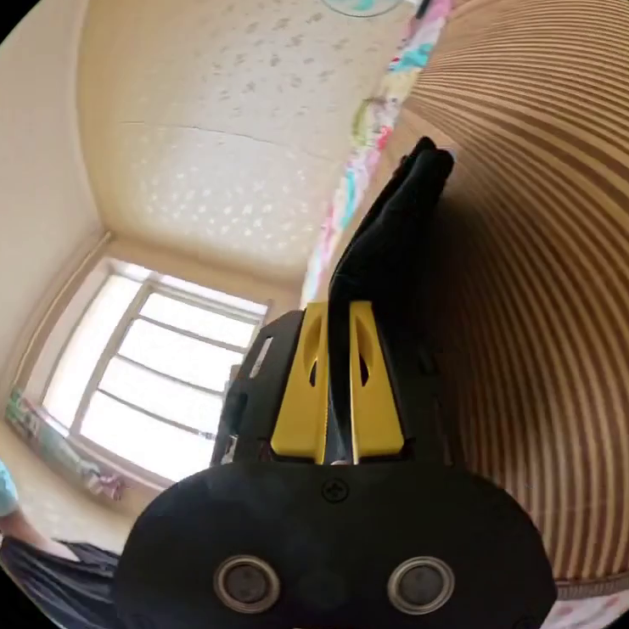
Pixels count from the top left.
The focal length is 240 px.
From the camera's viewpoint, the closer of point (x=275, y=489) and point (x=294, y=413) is point (x=275, y=489).
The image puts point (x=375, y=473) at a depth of 0.05 m.
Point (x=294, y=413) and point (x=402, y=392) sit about 0.03 m from each other.
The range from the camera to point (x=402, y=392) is 0.07 m.
